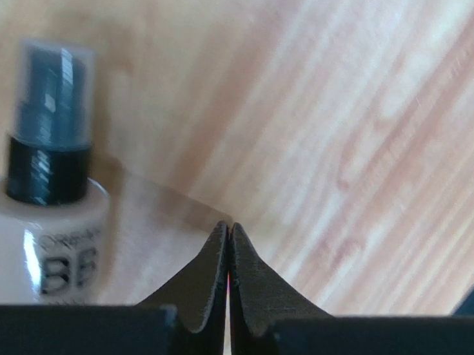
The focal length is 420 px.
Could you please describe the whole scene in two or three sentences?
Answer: A bottle with a translucent blue cap, a black collar and a pale body with dark lettering is at the left, partly cut off by the edge of the photo. It is on a light brown surface with a wood-grain look, and the tips of a dark gripper reach in from the bottom. A small part of something dark shows at the lower right edge.
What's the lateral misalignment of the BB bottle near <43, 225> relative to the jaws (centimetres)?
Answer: left 5.2
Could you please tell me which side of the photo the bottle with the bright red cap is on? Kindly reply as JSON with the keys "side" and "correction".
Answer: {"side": "left", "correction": "The bottle's cap is blue, not bright red."}
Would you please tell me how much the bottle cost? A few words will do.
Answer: Sorry, the photo can't show that.
